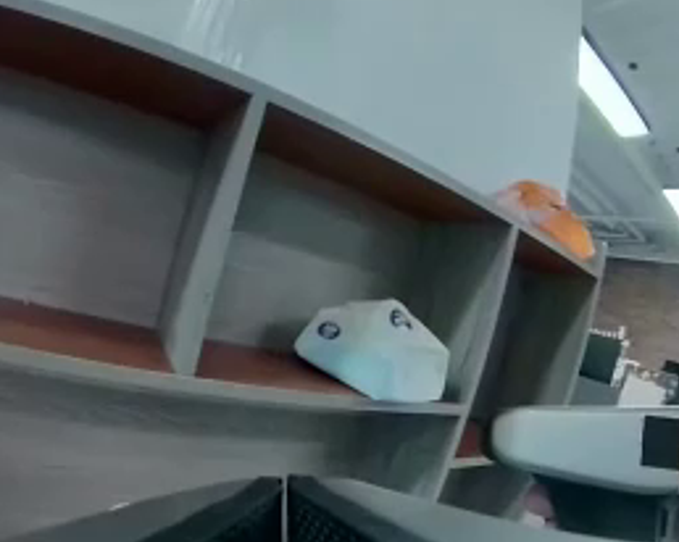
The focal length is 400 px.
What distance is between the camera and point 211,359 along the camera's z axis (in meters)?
0.324

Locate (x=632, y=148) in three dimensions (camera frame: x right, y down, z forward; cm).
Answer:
(251.2, -102.9, 297.5)

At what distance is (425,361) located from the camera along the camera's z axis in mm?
373

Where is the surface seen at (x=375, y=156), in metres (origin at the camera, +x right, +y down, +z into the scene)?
(0.032, -0.100, 0.343)

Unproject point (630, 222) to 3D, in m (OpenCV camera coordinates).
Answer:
(3.536, -0.587, 4.343)

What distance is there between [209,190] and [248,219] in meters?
0.113

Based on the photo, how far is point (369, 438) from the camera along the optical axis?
52.1 centimetres

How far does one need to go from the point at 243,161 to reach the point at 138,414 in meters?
0.275

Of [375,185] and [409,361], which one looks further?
[375,185]

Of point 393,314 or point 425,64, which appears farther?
point 425,64

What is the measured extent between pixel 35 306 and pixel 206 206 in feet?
0.591

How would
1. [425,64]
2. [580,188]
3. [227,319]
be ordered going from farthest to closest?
[580,188]
[425,64]
[227,319]

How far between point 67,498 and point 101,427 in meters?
0.093

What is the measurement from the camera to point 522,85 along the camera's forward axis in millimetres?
642

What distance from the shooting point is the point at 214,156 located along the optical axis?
309 millimetres

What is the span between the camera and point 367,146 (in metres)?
0.323

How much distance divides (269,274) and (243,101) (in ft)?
0.653

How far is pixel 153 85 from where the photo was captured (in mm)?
272

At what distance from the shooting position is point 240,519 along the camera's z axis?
0.269 feet

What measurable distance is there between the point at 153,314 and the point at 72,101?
0.705 feet

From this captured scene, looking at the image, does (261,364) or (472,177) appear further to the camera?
(472,177)

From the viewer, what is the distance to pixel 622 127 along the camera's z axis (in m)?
2.154

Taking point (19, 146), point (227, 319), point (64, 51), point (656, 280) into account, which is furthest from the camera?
point (656, 280)
